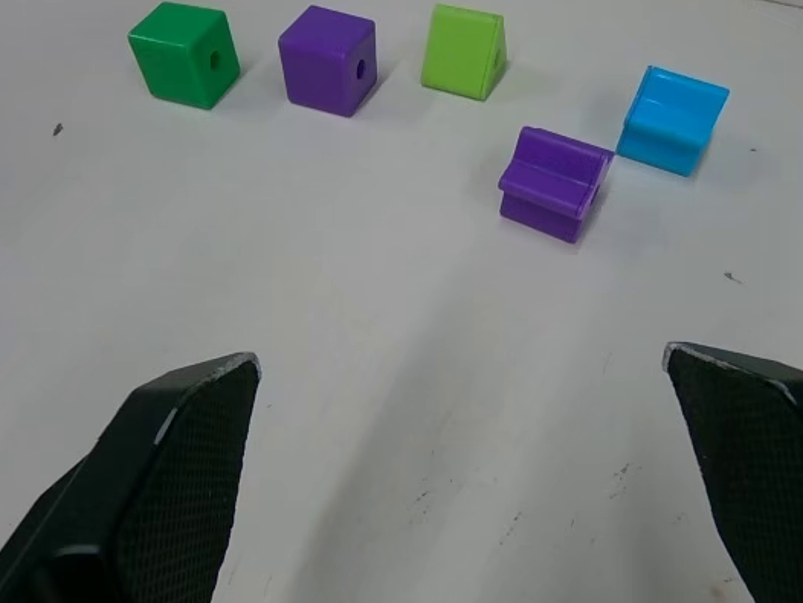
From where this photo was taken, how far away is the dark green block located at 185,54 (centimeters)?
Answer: 22.3 cm
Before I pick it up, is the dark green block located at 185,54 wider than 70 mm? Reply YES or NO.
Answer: NO
